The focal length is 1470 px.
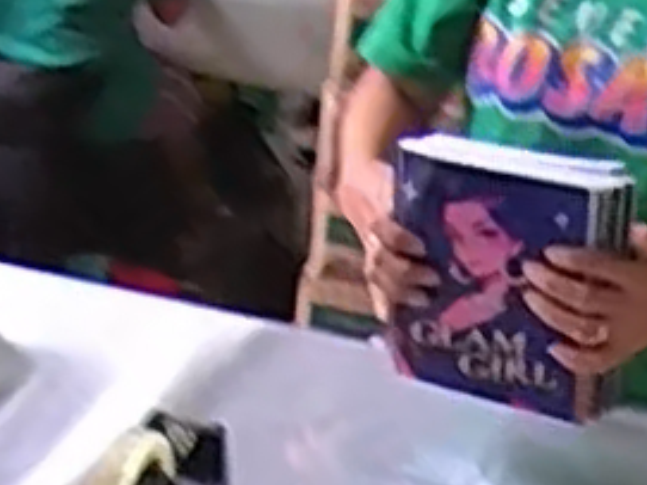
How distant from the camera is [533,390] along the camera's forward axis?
107.8 centimetres

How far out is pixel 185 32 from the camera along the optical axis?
236.3 cm

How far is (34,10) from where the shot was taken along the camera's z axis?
2121mm

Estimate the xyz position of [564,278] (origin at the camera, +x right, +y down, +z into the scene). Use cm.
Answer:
(16.3, 2.4, 101.5)

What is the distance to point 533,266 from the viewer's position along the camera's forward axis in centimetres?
102.5

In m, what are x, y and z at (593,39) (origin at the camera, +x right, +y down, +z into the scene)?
(0.216, -0.163, 1.203)

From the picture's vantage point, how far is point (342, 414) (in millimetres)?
1195

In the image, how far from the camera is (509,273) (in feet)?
3.432

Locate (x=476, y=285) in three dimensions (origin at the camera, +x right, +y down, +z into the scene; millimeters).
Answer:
(109, 31, 1065)

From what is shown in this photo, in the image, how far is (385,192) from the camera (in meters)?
1.083

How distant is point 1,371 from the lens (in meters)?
1.175

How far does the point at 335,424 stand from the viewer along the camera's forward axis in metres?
1.192
